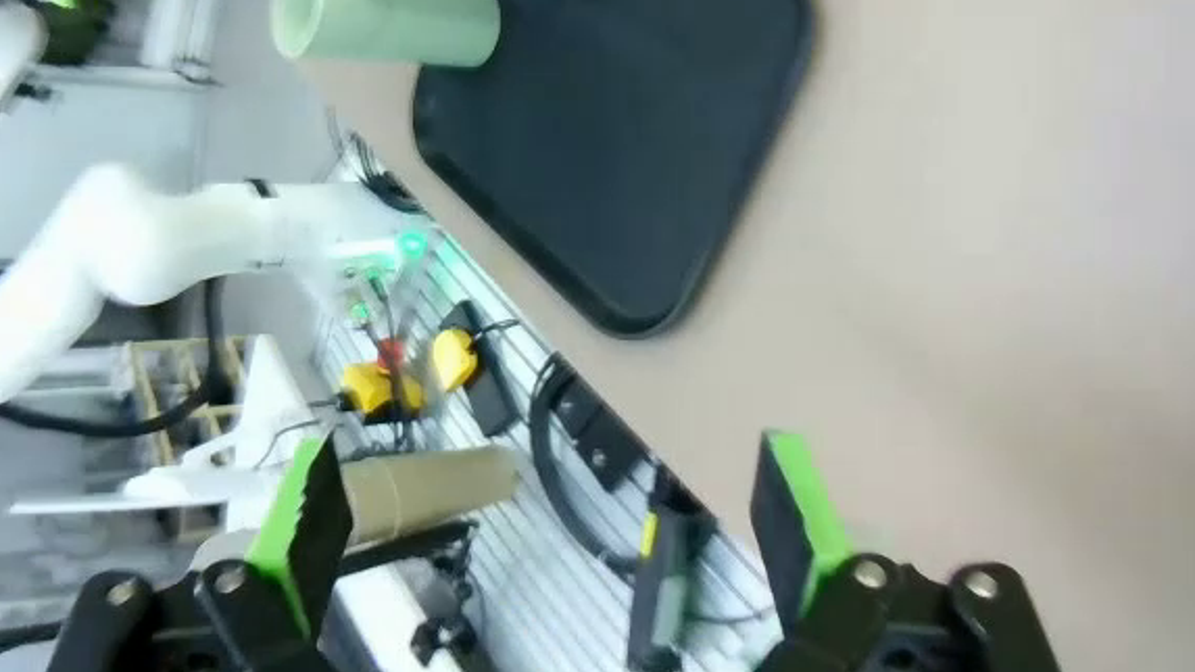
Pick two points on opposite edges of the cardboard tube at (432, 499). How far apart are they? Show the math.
Real size: about 7.6 cm
Edges: (425, 453), (437, 525)
Apparent size = sqrt((437 - 425)^2 + (525 - 453)^2) = 73 px
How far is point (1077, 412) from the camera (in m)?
0.27
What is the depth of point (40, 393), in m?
3.08
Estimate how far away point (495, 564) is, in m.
0.85
